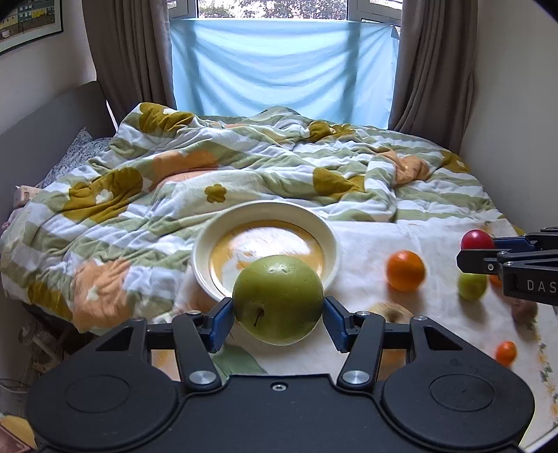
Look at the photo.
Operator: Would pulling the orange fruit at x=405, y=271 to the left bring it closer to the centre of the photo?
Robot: yes
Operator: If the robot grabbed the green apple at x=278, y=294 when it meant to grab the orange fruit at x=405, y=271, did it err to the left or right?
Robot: left
